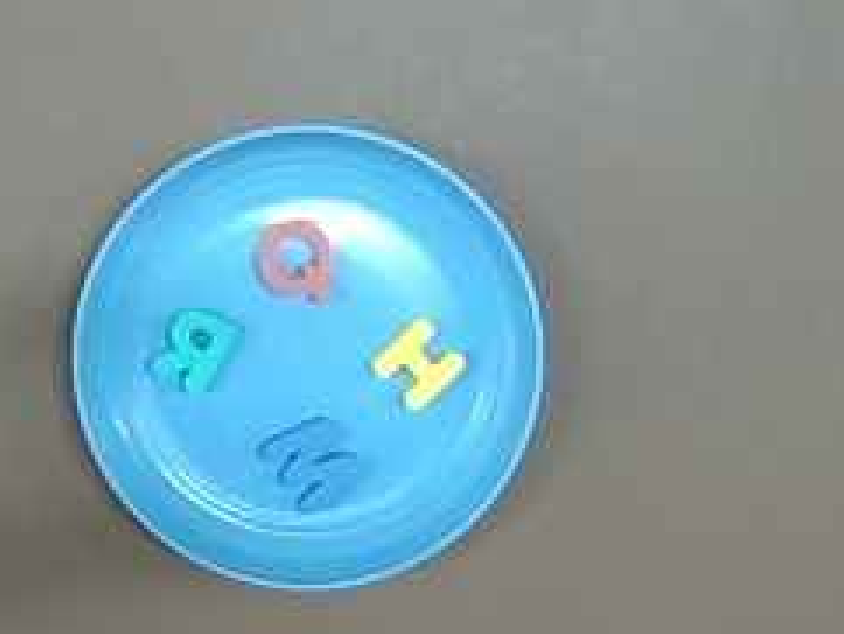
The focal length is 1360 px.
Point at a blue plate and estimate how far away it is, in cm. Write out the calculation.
Pixel: (306, 362)
Edges: (75, 359), (544, 359)
Size in pixels = 544 - 75 = 469 px
Real size ≈ 19.7 cm
Distance = focal length × real size / size in pixels = 1360 × 19.7 / 469 = 57.1 cm
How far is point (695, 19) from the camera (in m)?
0.576
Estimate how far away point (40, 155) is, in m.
0.570
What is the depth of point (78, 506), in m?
0.595
